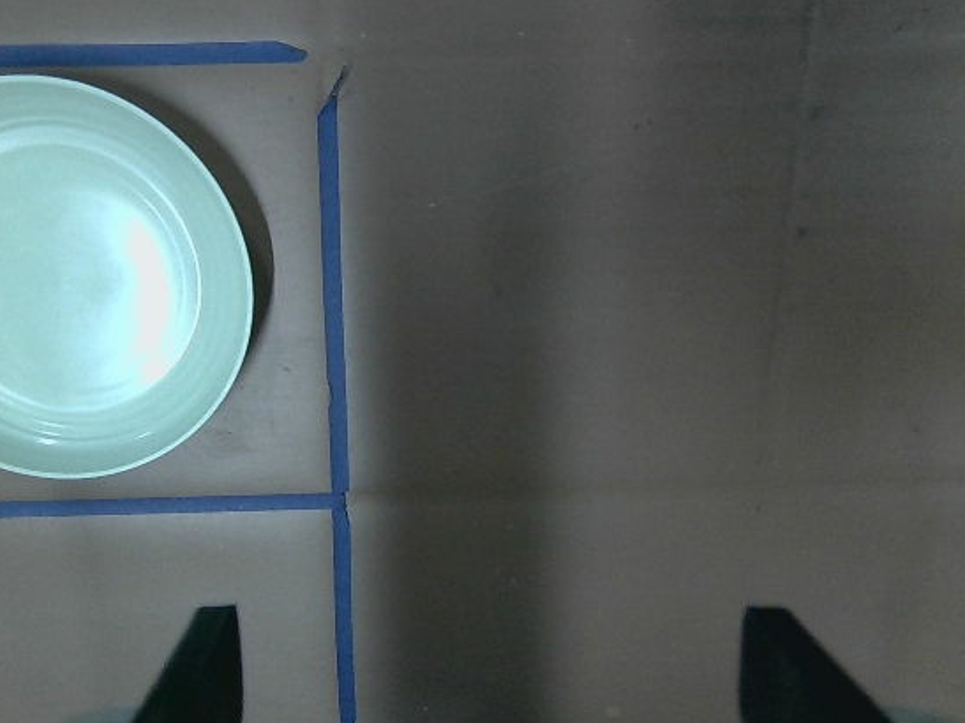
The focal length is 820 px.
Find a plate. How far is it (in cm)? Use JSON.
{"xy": [44, 274], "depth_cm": 42.1}
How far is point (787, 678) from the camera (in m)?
0.128
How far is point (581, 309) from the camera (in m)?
0.438
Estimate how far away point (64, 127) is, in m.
0.396
